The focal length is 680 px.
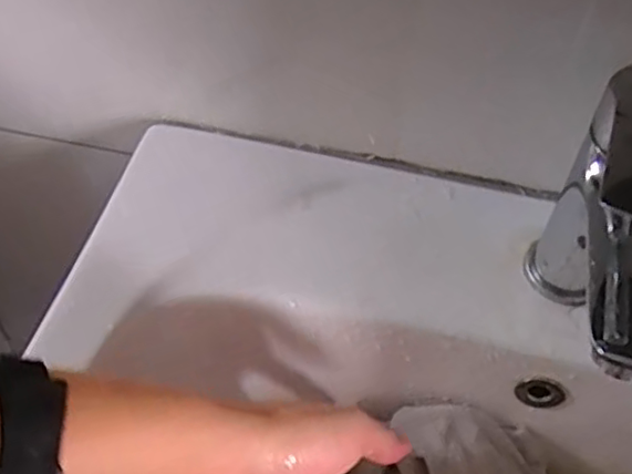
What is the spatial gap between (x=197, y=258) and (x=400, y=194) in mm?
144

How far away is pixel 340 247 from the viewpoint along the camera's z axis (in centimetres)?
44.4

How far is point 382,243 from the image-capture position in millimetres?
447

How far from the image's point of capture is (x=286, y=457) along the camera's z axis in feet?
1.053

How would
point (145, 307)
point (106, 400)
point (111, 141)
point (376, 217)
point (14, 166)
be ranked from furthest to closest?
point (14, 166), point (111, 141), point (376, 217), point (145, 307), point (106, 400)

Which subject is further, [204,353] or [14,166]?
[14,166]

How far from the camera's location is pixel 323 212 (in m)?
0.460

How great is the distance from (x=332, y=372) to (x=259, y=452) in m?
0.141

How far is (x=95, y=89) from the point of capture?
18.88 inches

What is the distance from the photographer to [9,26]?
424 mm

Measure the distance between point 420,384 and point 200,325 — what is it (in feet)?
0.483

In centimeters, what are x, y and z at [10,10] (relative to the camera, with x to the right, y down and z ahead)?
(-18.4, -13.7, 40.5)

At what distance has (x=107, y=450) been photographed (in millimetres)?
279

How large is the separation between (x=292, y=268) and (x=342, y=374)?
79 millimetres

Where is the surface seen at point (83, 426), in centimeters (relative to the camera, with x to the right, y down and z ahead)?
(-9.3, 7.6, 27.3)

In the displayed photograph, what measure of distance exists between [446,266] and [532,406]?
0.105m

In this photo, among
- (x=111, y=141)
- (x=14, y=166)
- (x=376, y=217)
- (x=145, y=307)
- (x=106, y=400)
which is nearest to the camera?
(x=106, y=400)

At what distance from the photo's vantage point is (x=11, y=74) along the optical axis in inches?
19.05

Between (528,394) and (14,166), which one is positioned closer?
(528,394)

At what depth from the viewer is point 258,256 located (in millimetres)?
437

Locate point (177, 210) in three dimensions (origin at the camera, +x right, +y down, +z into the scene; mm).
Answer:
(-91, -17, 449)

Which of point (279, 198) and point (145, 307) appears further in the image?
point (279, 198)

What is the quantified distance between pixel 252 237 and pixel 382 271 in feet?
0.284
